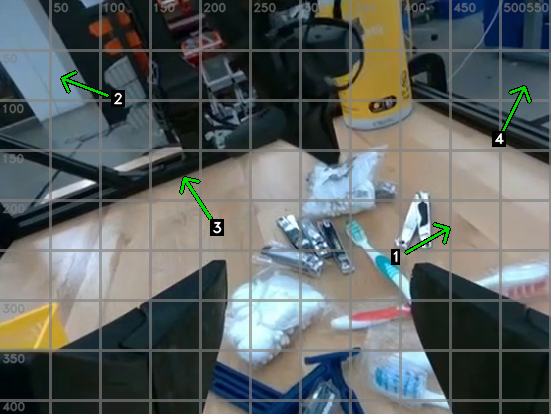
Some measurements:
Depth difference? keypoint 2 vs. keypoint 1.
166.3 inches
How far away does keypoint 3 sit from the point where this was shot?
25.8 inches
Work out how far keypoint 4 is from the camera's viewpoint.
95.9 inches
